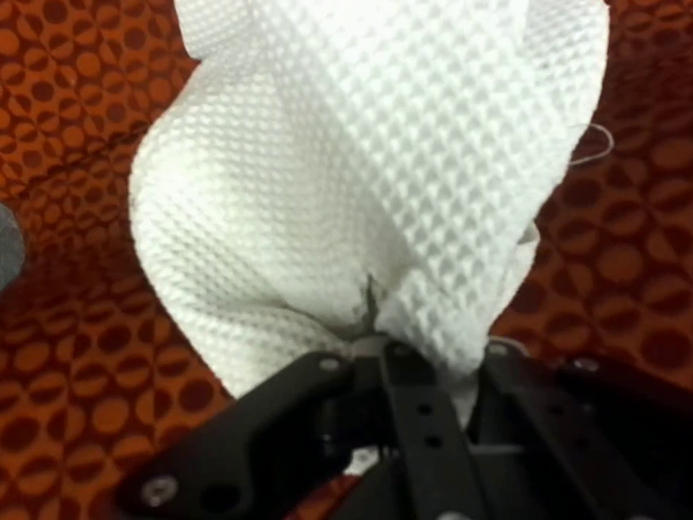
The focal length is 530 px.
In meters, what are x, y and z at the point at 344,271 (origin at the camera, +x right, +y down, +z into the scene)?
(-0.001, 0.003, 0.146)

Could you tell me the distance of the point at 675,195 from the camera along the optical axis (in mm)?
193

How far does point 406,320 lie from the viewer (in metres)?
0.129

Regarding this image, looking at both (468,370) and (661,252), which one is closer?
(468,370)

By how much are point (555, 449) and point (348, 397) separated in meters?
0.045

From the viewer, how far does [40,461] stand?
17.8 centimetres

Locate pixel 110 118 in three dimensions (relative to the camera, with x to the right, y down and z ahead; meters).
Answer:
(-0.141, -0.085, 0.310)

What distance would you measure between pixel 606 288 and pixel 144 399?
0.548 feet

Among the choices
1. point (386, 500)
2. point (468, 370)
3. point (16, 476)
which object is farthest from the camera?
point (16, 476)

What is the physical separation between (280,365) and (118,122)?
0.236m

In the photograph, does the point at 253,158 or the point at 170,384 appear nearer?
the point at 253,158

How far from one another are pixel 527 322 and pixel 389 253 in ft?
0.249

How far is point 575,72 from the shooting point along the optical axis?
0.142 meters

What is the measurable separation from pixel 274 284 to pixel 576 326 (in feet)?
0.337

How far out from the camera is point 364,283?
144mm

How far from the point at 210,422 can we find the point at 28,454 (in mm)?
121

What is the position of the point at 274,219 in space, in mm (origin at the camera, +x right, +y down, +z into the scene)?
(-21, -12, 151)

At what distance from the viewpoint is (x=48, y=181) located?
33.3cm

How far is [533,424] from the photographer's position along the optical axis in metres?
0.095

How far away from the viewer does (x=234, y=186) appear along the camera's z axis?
0.499 feet

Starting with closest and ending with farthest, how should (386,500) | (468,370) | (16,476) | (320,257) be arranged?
(386,500) → (468,370) → (320,257) → (16,476)

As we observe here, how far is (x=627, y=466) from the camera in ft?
0.275

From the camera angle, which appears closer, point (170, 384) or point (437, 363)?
point (437, 363)
